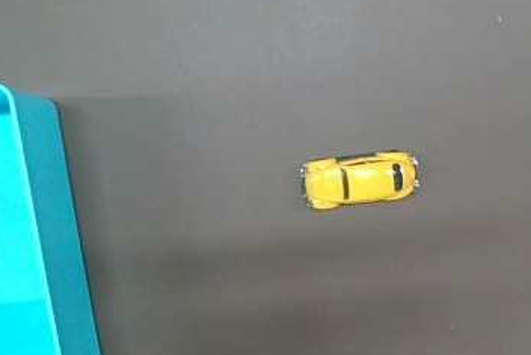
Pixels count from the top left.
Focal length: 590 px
How broad is the car at (361, 182)?
=> approx. 4.5 cm
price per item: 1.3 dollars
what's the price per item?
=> 1.3 dollars
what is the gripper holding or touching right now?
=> nothing that can be seen
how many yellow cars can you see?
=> there's one yellow car.
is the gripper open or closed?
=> can't tell, it's not in view
So how long's the car at (361, 182)?
=> approx. 10.7 cm
